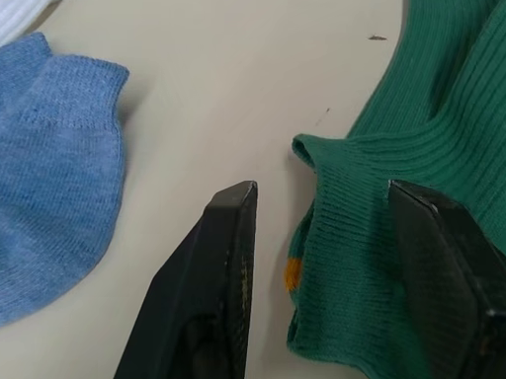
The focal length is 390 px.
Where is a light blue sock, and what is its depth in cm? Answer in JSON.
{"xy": [46, 157], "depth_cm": 11.0}
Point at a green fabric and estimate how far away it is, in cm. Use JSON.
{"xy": [488, 117], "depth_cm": 11.1}
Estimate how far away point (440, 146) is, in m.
0.117
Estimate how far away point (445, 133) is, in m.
0.119
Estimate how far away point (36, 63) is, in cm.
12.9
